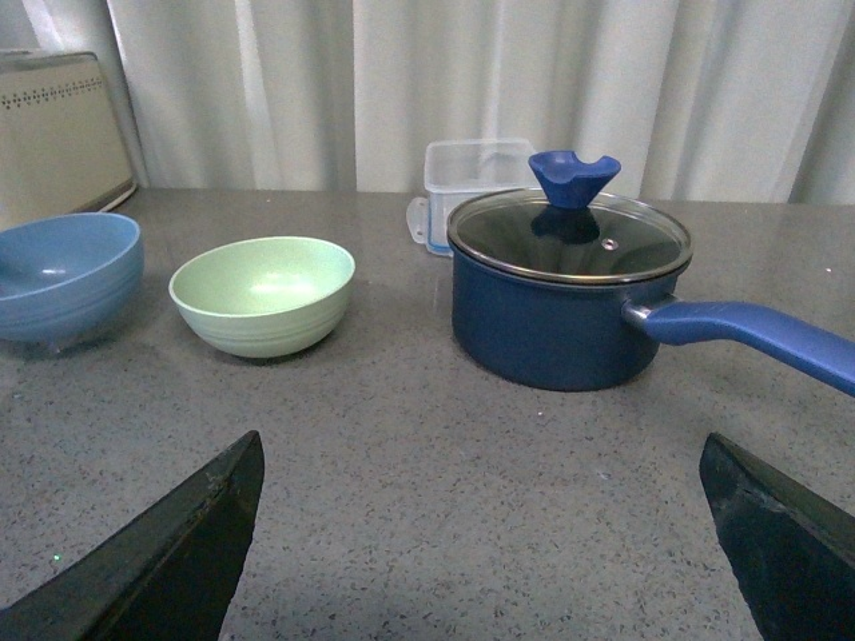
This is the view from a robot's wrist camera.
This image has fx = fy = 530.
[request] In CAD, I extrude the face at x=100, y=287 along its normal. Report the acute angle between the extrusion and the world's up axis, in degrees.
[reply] 84 degrees
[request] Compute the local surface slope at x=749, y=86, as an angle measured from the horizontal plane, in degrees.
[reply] 88 degrees
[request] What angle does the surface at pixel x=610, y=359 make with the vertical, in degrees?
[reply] 5 degrees
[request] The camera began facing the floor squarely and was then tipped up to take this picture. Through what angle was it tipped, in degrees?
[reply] 60 degrees
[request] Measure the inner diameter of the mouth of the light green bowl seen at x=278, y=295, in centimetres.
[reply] 12.6 centimetres
